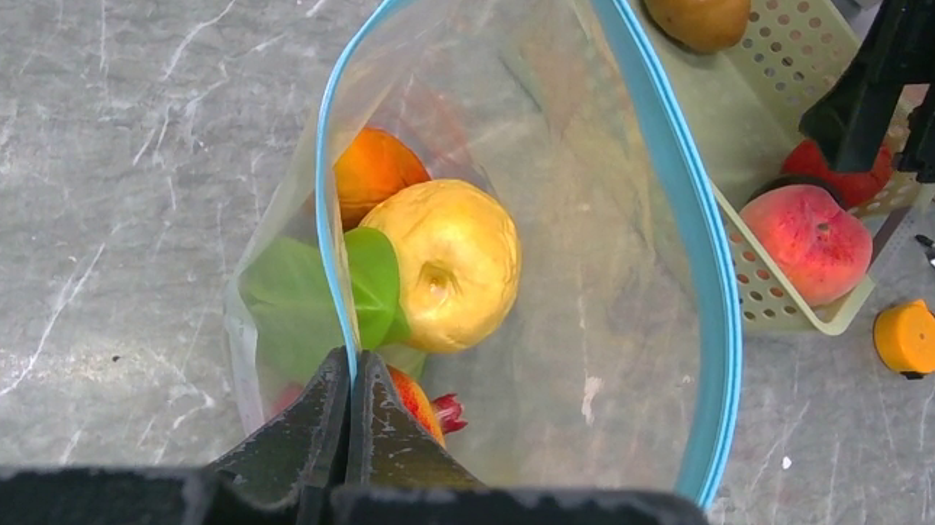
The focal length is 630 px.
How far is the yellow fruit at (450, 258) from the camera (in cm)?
24.8
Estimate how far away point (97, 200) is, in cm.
34.1
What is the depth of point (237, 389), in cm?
33.3
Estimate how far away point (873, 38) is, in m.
0.33
